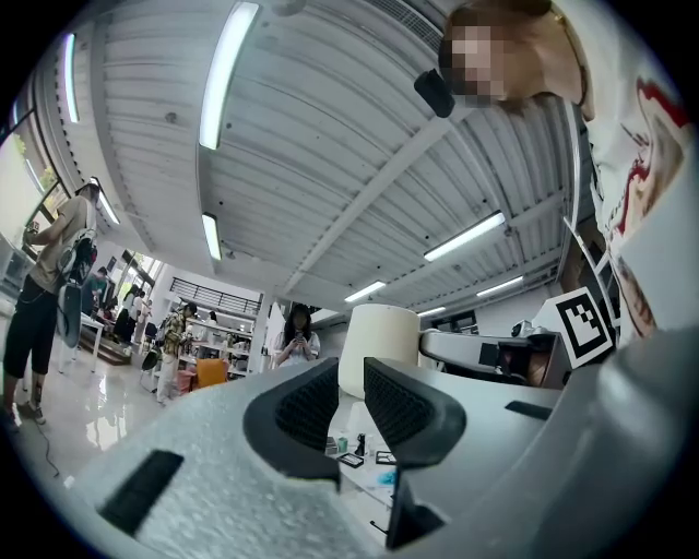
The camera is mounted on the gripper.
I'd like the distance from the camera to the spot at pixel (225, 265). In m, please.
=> 3.577
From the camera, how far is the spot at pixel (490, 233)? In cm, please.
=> 229.6
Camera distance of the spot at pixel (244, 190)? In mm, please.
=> 1838
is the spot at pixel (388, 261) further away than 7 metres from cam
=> No.
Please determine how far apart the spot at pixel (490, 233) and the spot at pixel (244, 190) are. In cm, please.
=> 391.3
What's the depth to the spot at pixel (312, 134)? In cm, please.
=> 131.0
